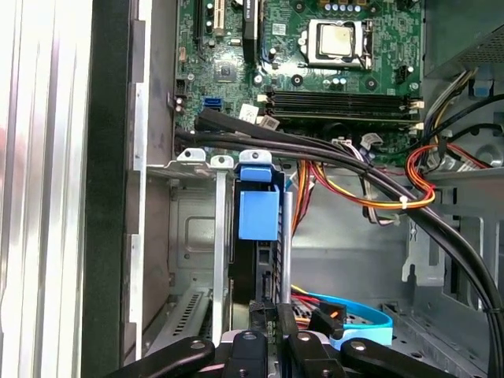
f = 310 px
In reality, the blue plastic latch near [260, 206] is 2.1 cm wide.
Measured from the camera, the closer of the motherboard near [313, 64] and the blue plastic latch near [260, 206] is the blue plastic latch.
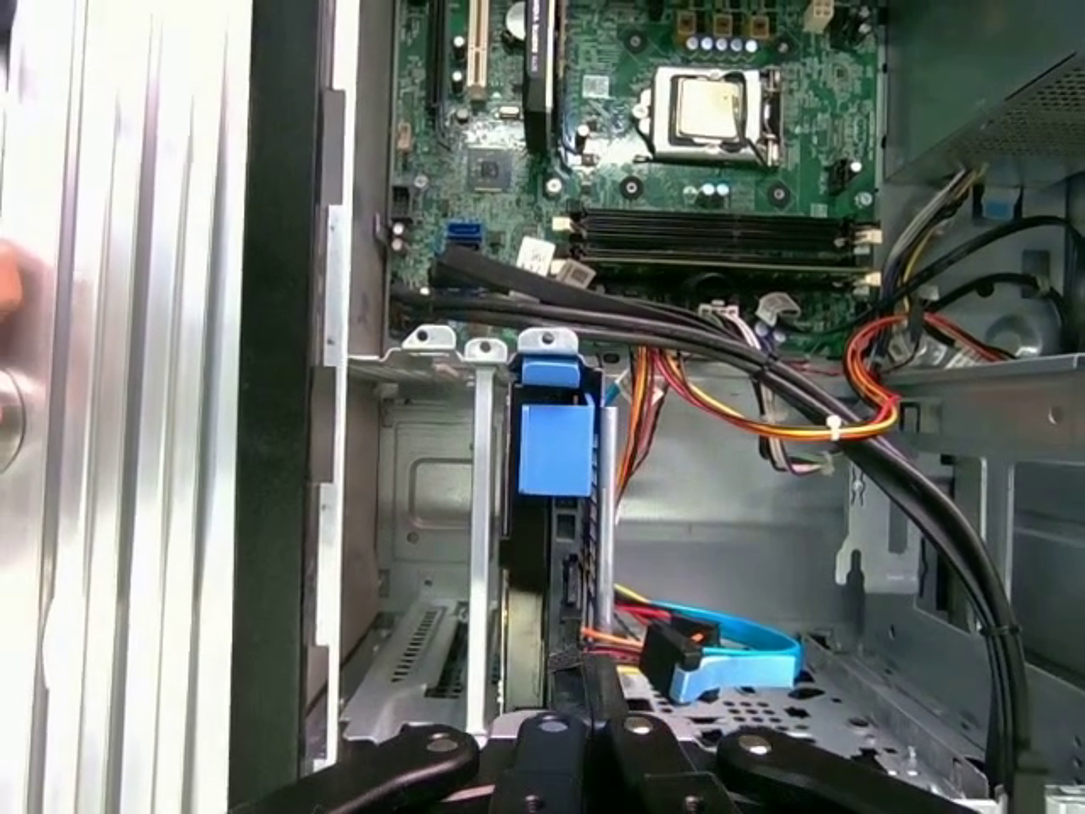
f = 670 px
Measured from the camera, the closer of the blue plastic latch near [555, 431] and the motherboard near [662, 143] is the blue plastic latch.
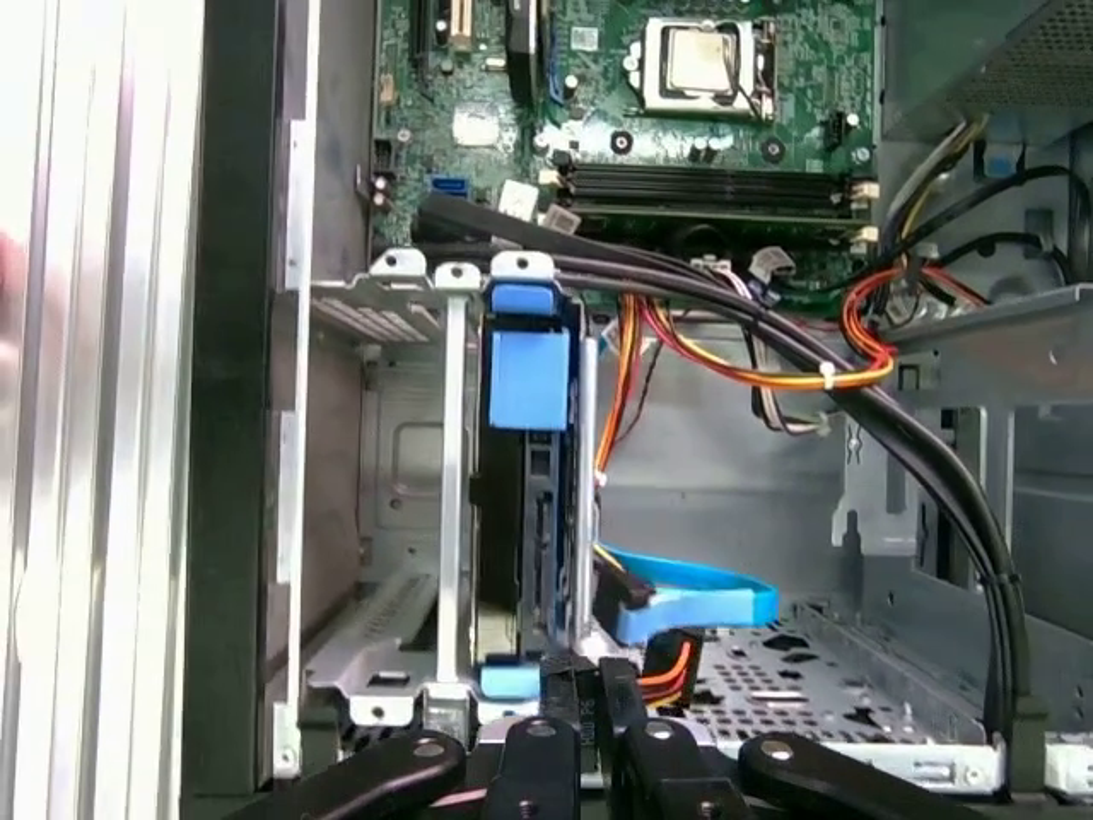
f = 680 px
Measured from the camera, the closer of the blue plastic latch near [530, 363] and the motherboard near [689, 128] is the blue plastic latch.
